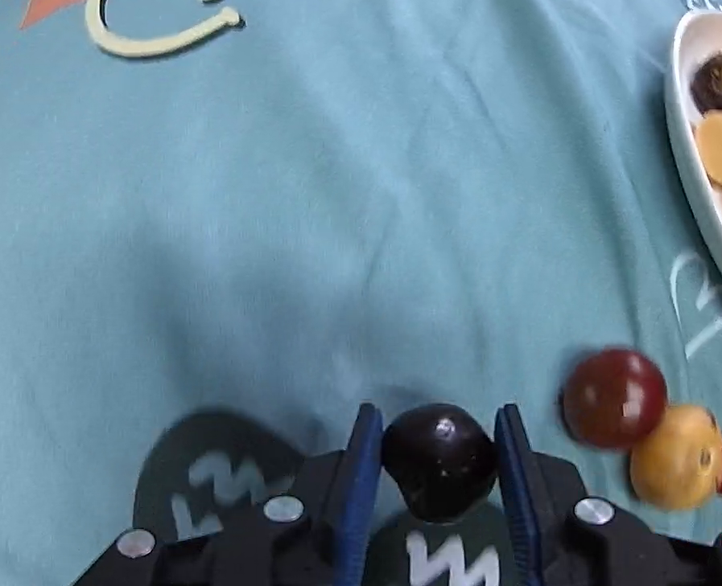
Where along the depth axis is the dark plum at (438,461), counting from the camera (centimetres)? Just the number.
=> 11.6
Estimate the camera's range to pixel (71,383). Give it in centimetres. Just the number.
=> 14.1
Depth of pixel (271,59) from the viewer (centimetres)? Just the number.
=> 17.9
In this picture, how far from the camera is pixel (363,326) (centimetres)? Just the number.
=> 16.3
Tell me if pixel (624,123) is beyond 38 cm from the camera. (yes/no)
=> No.
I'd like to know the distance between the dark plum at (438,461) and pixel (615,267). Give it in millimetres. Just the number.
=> 124
